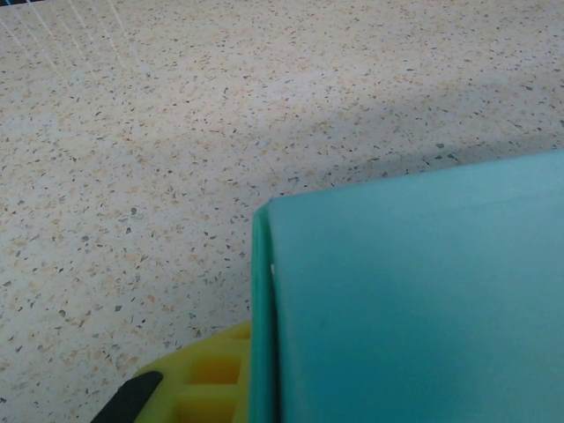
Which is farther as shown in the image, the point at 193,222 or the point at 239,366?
the point at 193,222

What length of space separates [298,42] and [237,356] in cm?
24.2

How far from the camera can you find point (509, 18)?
25.1 cm

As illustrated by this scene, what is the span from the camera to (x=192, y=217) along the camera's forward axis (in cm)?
17.5

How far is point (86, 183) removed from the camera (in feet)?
0.64

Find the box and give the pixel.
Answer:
(414,300)

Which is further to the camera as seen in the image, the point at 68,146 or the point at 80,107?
the point at 80,107

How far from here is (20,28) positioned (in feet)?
0.98

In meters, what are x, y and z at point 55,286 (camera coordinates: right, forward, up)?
(-0.107, 0.160, -0.036)

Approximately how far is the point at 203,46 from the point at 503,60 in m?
0.21

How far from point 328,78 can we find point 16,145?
0.20 meters

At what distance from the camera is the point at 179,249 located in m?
0.17

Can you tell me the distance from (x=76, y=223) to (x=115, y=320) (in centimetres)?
6.2

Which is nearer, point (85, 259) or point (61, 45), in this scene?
point (85, 259)

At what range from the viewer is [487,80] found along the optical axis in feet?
0.71

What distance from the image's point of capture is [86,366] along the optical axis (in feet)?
0.46

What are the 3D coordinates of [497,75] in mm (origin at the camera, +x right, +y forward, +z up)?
(138, 218, 87)

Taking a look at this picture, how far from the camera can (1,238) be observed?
17.7cm
